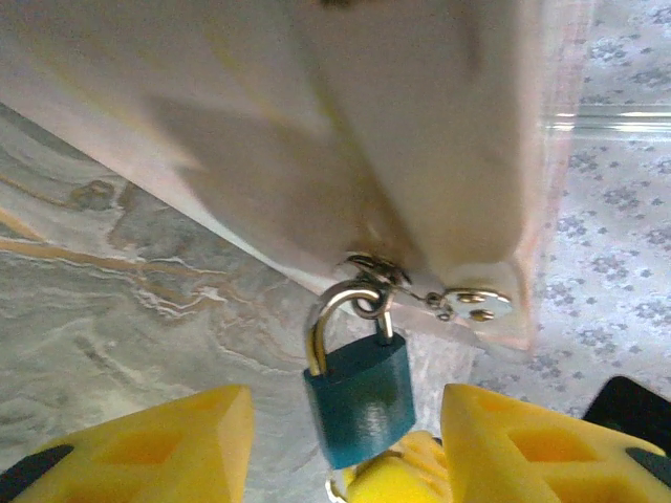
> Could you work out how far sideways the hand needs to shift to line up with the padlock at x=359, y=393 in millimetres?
Right 3 mm.
